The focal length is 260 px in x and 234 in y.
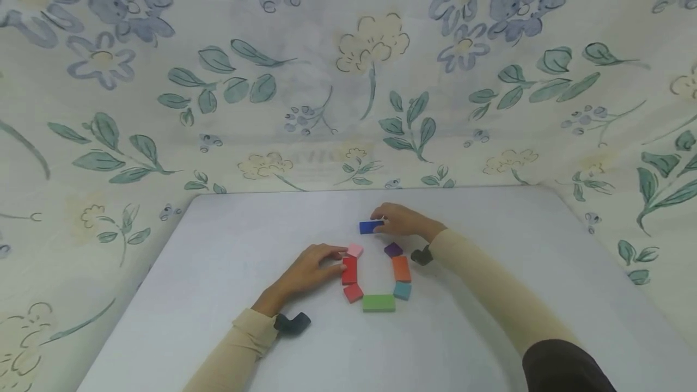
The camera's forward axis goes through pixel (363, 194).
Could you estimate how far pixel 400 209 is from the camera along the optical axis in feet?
1.818

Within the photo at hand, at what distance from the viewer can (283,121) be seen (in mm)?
562

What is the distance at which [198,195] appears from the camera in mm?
713

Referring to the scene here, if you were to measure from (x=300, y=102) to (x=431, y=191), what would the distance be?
0.433 m

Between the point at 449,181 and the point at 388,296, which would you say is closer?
the point at 388,296

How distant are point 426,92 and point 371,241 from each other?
1.226 feet

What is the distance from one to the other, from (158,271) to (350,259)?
391mm

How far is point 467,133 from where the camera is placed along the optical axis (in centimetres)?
62.2

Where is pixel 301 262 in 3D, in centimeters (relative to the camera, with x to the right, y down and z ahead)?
(-11.9, 14.5, 50.4)

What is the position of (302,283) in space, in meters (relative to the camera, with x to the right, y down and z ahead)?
(-0.114, 0.181, 0.485)

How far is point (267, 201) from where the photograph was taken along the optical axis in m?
0.705

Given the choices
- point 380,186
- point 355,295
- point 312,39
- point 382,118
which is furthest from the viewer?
point 380,186

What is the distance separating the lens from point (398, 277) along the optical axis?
54.3 centimetres

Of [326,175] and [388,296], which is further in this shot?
[326,175]

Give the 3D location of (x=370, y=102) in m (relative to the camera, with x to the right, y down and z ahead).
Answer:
(0.014, -0.209, 0.543)

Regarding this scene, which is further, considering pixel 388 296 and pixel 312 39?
pixel 388 296

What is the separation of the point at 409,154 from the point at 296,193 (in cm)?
32.7

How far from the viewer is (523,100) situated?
0.558m

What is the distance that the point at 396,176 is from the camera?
0.716 metres

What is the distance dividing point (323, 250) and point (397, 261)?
6.37 inches

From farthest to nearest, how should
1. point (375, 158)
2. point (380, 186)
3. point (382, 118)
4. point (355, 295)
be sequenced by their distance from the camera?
point (380, 186)
point (375, 158)
point (382, 118)
point (355, 295)

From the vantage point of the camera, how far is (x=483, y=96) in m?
0.551

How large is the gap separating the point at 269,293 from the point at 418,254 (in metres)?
0.291
